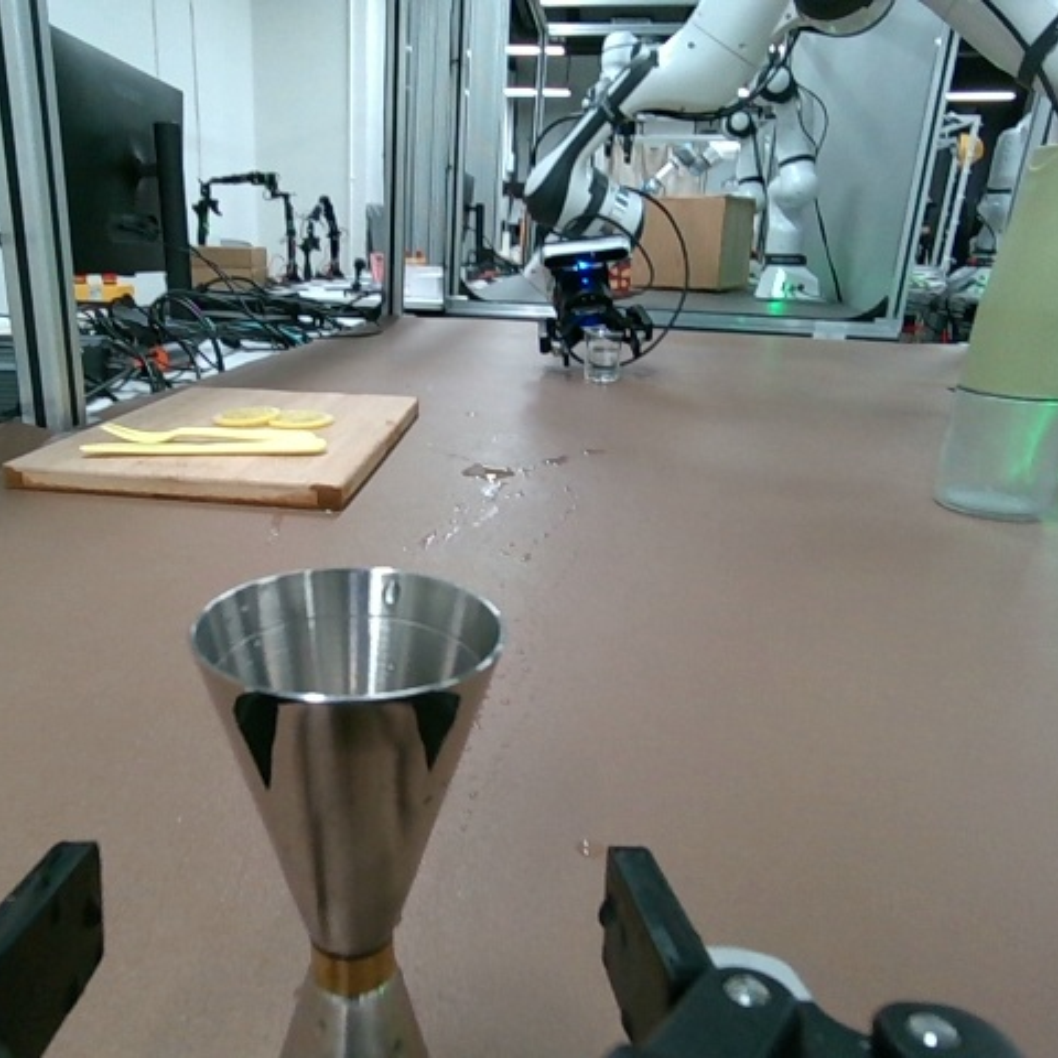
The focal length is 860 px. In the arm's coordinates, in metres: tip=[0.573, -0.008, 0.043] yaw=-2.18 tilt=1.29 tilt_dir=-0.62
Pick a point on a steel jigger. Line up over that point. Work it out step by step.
Steel jigger: pixel (349, 739)
Spot straight below the gripper: (356, 861)
Error right in the image: about 0.002 m
Error up in the image: about -0.035 m (measured in the arm's xy plane; from this camera angle, the point appears above the landing spot)
Image right, in the arm's axes = (cos(yaw), sin(yaw)) = (cos(-2.18), sin(-2.18)) = (-0.572, -0.820)
Image up, in the arm's axes = (-sin(yaw), cos(yaw)) = (0.820, -0.572)
Move = error right * image right + error up * image up = 0.002 * (-0.572, -0.820) + (-0.035) * (0.820, -0.572) = (-0.030, 0.018) m
Goal = tip + move = (0.573, -0.008) + (-0.030, 0.018) = (0.543, 0.010) m
Length of the move = sqrt((-0.030)^2 + 0.018^2) = 0.035 m
Lined up already (within 0.02 m)? 0.035 >= 0.02, so no
